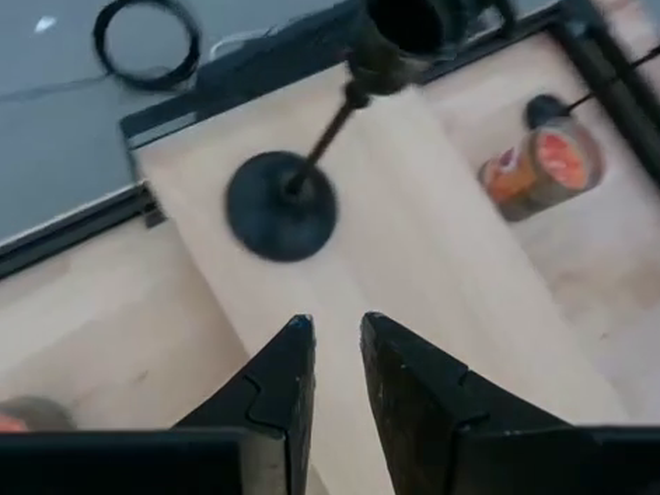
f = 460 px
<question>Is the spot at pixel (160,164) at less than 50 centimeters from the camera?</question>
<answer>Yes.</answer>
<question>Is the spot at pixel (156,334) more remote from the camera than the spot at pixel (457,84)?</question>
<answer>No.</answer>
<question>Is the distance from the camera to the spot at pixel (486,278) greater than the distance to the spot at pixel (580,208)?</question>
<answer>No.</answer>
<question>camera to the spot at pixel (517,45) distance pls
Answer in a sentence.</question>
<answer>The spot at pixel (517,45) sits 58.3 centimeters from the camera.</answer>
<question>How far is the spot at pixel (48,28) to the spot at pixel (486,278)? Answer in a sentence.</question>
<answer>Between the spot at pixel (48,28) and the spot at pixel (486,278), the distance is 150.4 centimeters.</answer>
